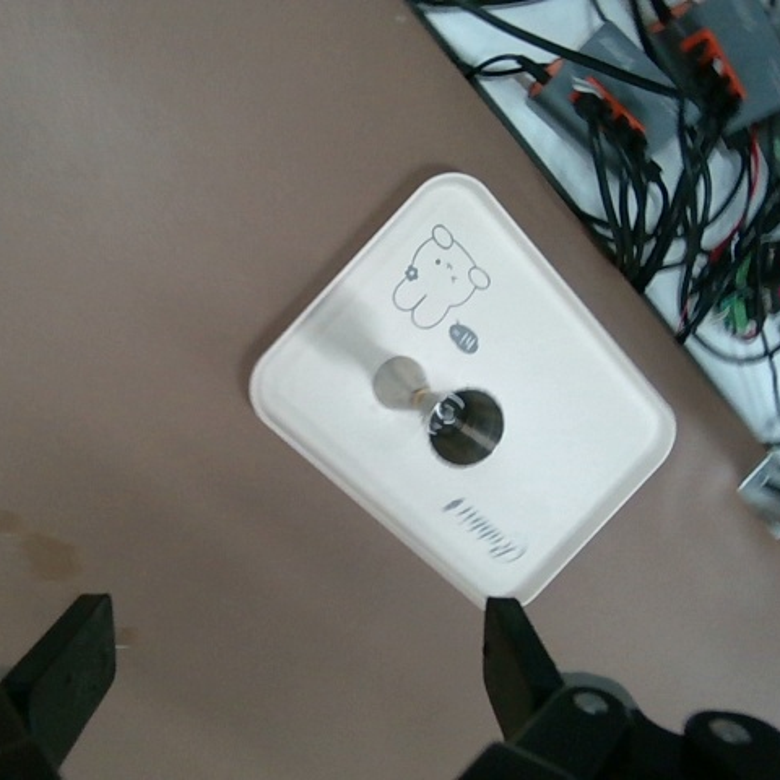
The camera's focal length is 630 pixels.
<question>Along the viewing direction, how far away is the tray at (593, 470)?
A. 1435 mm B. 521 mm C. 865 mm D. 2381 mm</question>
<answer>B. 521 mm</answer>
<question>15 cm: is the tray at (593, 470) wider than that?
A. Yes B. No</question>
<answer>A. Yes</answer>
